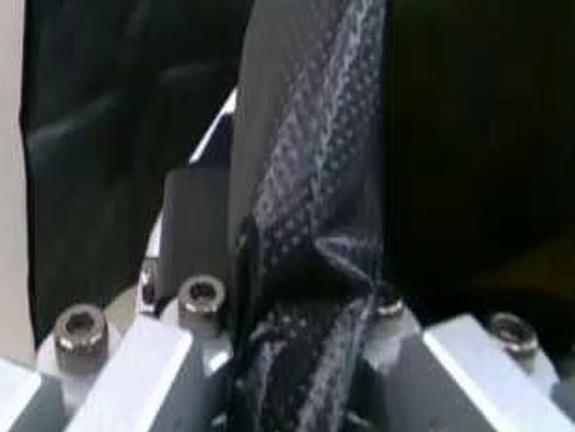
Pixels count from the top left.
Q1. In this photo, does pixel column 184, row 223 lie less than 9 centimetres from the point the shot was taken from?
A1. no

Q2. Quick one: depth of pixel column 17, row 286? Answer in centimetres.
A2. Looks like 38.3 centimetres.

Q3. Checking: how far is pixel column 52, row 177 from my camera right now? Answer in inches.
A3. Around 11.9 inches.

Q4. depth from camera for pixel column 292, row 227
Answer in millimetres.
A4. 88 millimetres or so.

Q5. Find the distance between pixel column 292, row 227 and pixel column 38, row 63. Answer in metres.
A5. Estimated: 0.226 metres.

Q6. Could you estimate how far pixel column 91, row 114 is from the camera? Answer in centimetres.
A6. Roughly 31.6 centimetres.

